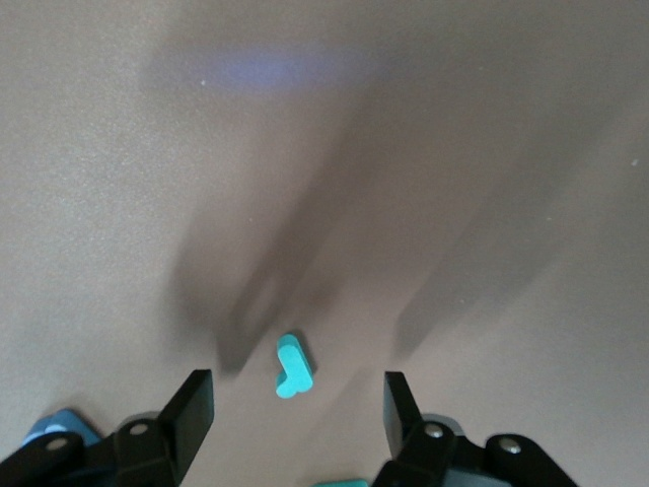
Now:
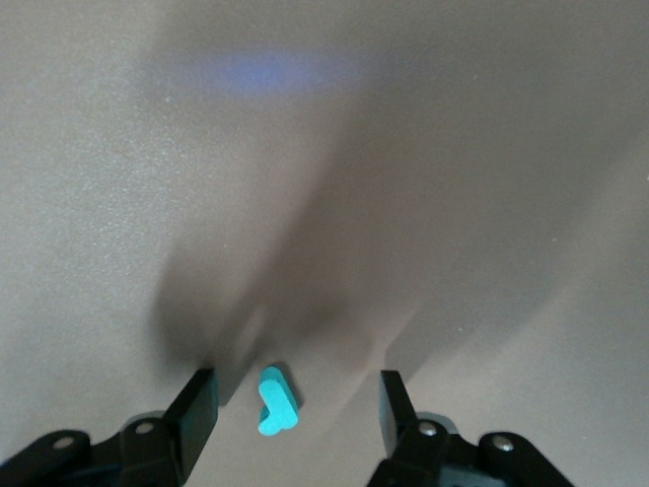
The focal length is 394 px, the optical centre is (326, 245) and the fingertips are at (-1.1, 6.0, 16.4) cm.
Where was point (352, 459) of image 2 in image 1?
[361, 422]
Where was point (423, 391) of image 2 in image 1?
[427, 358]
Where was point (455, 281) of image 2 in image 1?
[458, 256]
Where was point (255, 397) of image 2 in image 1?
[272, 361]
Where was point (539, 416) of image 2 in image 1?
[531, 383]
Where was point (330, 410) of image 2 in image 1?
[342, 375]
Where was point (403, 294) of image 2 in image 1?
[410, 268]
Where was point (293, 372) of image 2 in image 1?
[308, 339]
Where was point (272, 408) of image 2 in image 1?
[290, 372]
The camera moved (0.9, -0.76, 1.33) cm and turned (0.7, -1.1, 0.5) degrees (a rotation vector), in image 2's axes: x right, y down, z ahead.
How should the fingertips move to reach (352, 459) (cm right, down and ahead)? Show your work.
In image 1: (361, 422)
Lens distortion: small
With the camera's turn undone = (361, 422) rotated by (-0.7, 1.1, -0.5) degrees = (370, 428)
Disparity in y = 428 − 459 = -31 px
Pixels from centre = 428 − 245 = 183 px
Depth = (focal length × move down − pixels from centre × move ahead) / disparity = (394 × (-0.76) − 183 × 1.33) / (-31) = (-299.44 − 243.39) / (-31) = -542.83 / (-31) = 17.5 cm
Right of the camera = (x − centre x) × depth / focal length = (352 − 326) × 17.5 / 394 = 1.2 cm
Down from the camera = (y − centre y) × depth / focal length = (459 − 245) × 17.5 / 394 = 9.5 cm
Offset = (right, down, depth) − fingertips = (1.2, 9.5, 17.5) − (-1.1, 6.0, 16.4) = (2.3, 3.5, 1.1) cm
Would closing now pinch that exact spot? no
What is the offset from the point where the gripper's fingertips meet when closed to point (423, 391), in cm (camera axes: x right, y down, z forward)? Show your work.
In image 1: (427, 358)
Lens distortion: small
With the camera's turn undone = (427, 358) rotated by (-0.7, 1.1, -0.5) degrees = (436, 363)
Disparity in y = 363 − 391 = -28 px
Pixels from centre = 363 − 245 = 118 px
Depth = (focal length × move down − pixels from centre × move ahead) / disparity = (394 × (-0.76) − 118 × 1.33) / (-28) = (-299.44 − 156.94) / (-28) = -456.38 / (-28) = 16.3 cm
Right of the camera = (x − centre x) × depth / focal length = (423 − 326) × 16.3 / 394 = 4.0 cm
Down from the camera = (y − centre y) × depth / focal length = (391 − 245) × 16.3 / 394 = 6.0 cm
Offset = (right, down, depth) − fingertips = (4.0, 6.0, 16.3) − (-1.1, 6.0, 16.4) = (5.1, 0.0, -0.1) cm
Would closing now pinch that exact spot? no
